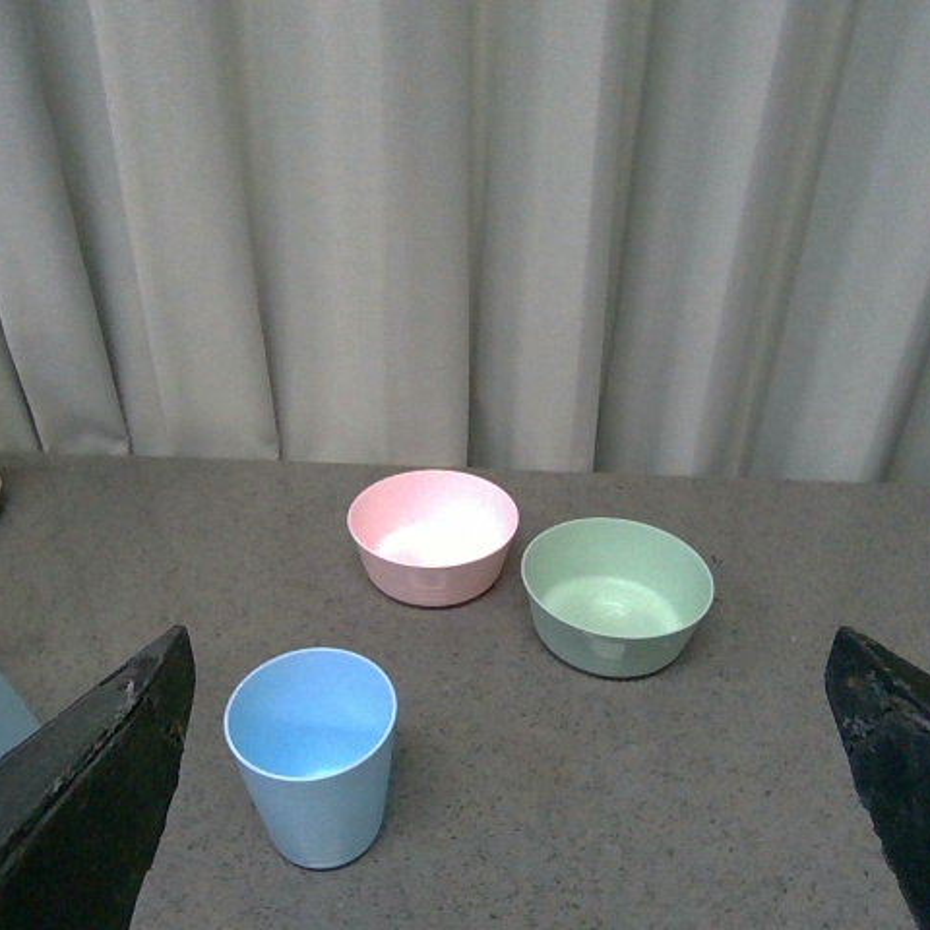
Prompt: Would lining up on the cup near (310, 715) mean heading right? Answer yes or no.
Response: No.

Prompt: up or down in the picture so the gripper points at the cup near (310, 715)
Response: Down.

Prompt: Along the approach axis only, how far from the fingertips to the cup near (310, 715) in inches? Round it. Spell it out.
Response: Eight inches.

